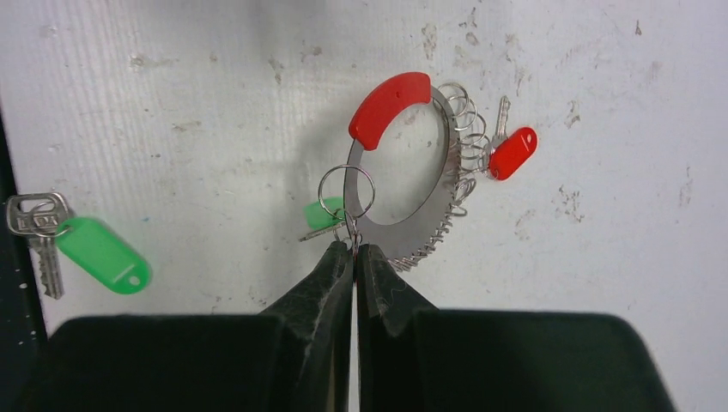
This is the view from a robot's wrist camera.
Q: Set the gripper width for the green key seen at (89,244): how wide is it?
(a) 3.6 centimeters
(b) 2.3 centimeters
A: b
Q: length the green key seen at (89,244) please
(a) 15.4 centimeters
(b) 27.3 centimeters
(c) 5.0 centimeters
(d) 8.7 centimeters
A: c
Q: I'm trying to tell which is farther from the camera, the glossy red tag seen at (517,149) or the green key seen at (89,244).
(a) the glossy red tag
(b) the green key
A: a
